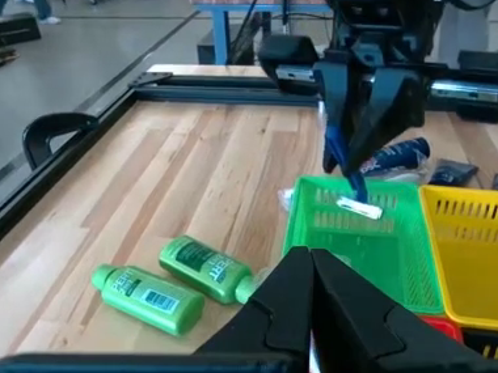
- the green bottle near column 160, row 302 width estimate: 0.034 m
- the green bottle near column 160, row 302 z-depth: 0.327 m
